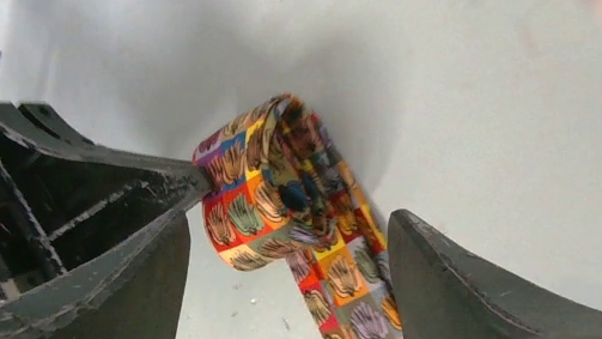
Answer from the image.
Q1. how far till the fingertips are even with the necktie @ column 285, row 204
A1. roughly 4.0 centimetres

